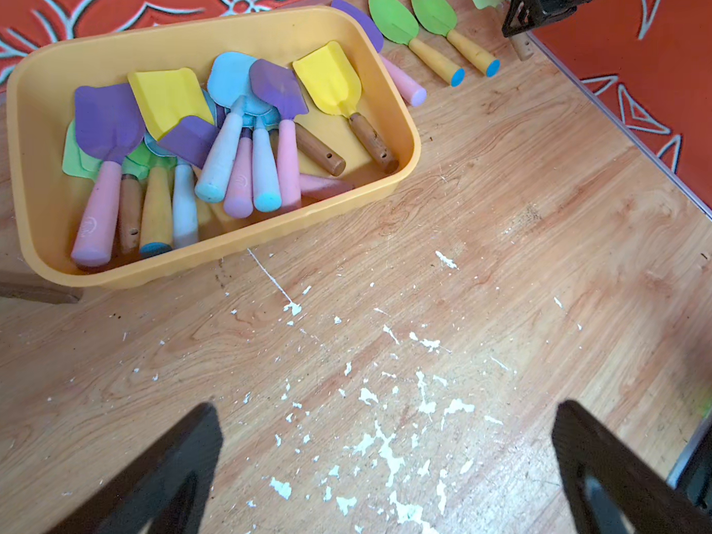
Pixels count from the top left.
Operator: How far ahead of the fingertips, along the approach axis, is the wooden handle at (312, 146)? A rough figure will do.
Robot: ~0.33 metres
Operator: Could you tell me the side and height adjustment to line the gripper up with the storage box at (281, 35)? A rough figure will do.
Robot: left: 0.12 metres, up: 0.09 metres
Operator: Along the approach vector, what's the offset from the TCP to the storage box? A rough figure will do.
Robot: ~0.41 metres
